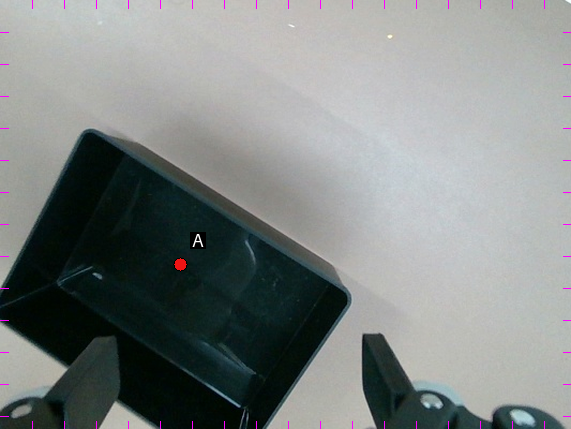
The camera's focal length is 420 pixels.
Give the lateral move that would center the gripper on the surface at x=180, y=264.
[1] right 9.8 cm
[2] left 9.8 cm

2

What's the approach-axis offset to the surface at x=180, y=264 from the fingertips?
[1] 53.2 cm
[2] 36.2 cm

2

